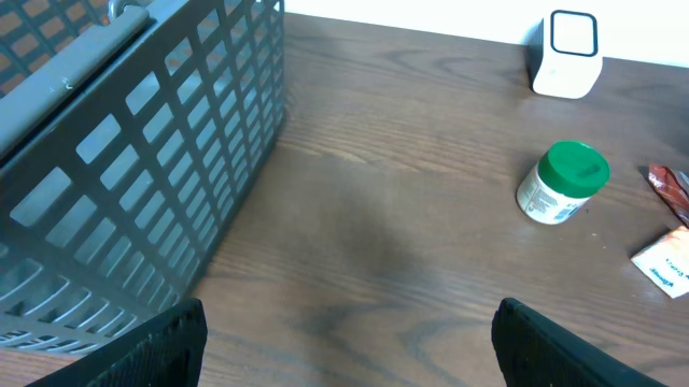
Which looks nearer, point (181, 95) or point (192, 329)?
point (192, 329)

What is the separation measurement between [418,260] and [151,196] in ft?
0.909

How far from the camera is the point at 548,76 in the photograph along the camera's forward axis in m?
0.540

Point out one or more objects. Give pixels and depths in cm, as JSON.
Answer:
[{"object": "wall", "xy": [141, 161], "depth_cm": 20.5}]

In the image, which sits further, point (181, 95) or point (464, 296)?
point (464, 296)

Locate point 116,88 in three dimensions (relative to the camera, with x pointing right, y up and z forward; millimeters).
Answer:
(-106, 48, 158)

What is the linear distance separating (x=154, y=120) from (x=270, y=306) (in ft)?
0.733

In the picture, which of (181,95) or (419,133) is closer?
(181,95)

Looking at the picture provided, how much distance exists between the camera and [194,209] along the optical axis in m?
0.287

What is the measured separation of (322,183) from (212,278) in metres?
0.171

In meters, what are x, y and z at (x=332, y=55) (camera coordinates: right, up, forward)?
(-0.027, 0.240, 0.606)

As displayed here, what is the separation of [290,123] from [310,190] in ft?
0.406

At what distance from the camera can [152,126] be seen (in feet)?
0.680

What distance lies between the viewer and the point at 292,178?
45.1 cm

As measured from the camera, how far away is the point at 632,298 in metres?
0.377

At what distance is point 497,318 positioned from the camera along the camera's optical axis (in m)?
0.094

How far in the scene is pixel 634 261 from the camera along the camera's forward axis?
397 millimetres

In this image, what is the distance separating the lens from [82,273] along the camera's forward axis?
18.7 cm
